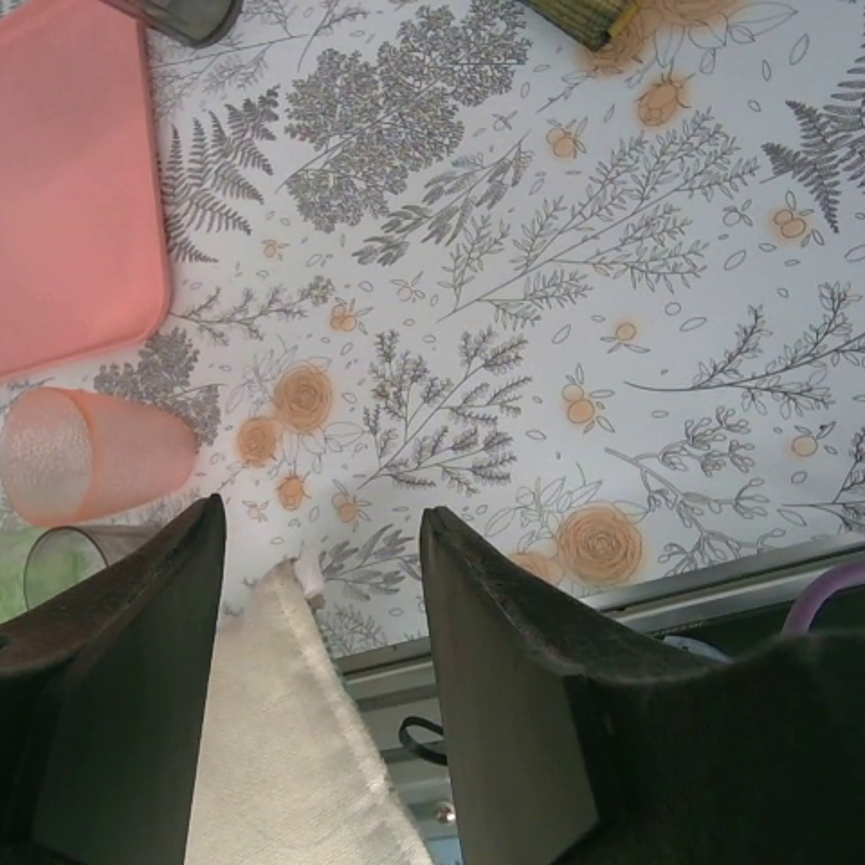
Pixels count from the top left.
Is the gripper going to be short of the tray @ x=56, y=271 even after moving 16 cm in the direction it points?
Yes.
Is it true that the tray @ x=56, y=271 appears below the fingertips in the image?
No.
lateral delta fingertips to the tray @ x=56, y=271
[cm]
19.9 cm left.
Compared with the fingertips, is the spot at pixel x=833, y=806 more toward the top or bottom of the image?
Bottom.
